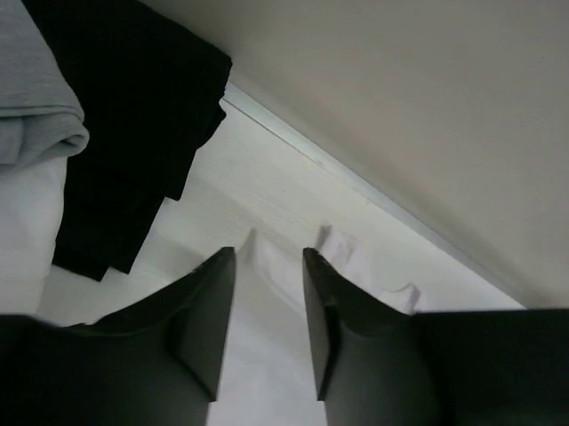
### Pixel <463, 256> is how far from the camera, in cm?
48.8 cm

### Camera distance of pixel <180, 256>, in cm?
27.3 cm

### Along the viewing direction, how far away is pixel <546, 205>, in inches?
14.1 in

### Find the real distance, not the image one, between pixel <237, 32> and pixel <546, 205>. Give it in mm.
353 mm

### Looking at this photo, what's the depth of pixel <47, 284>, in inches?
8.8 in

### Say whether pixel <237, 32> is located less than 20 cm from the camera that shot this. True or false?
False

